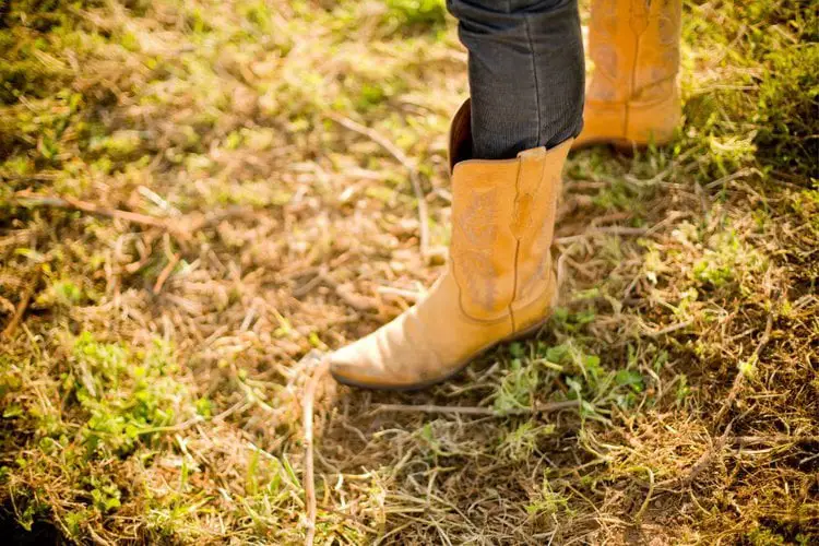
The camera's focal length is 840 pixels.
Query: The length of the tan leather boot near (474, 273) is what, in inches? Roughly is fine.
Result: 12 in
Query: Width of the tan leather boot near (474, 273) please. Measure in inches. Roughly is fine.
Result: 5 in
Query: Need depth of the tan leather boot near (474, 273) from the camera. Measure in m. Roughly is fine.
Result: 0.84 m
